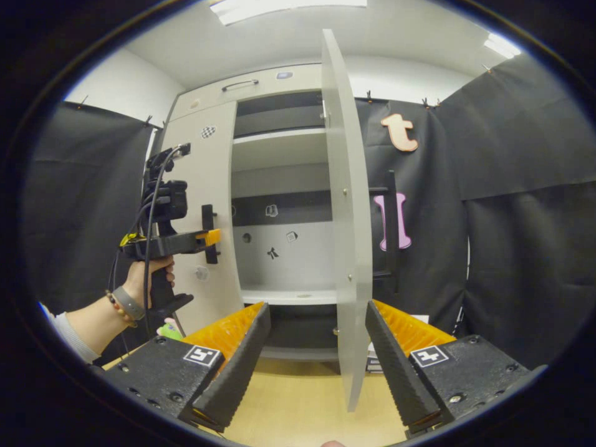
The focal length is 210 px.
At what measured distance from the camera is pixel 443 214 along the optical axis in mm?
836

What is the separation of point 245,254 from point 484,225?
1.132 metres

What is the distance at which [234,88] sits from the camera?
0.450 m

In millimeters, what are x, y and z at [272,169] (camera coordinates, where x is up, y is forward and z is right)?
(235, 737, -99)

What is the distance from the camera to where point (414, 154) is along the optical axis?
87.8 cm

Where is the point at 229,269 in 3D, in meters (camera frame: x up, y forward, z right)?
(-0.122, 0.443, -0.163)

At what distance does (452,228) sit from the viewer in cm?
82.2

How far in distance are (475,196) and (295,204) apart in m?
0.896

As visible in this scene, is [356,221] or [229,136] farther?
[229,136]

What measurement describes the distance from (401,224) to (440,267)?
359 millimetres

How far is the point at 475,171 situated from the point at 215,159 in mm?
1118

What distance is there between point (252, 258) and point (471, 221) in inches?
43.17

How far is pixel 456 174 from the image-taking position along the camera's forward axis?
0.819 meters

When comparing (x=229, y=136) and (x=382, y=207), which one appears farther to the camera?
(x=382, y=207)

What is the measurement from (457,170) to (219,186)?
113.4 centimetres

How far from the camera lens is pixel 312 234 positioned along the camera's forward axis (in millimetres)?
727

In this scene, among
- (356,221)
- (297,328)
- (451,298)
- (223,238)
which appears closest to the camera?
(356,221)

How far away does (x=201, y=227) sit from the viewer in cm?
44.7

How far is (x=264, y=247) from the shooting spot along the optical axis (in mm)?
755

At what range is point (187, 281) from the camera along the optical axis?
1.513 feet

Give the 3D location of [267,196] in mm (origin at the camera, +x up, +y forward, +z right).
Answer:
(118, 748, -118)

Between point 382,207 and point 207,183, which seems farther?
point 382,207

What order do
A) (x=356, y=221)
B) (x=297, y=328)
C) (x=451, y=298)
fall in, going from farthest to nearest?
(x=451, y=298), (x=297, y=328), (x=356, y=221)
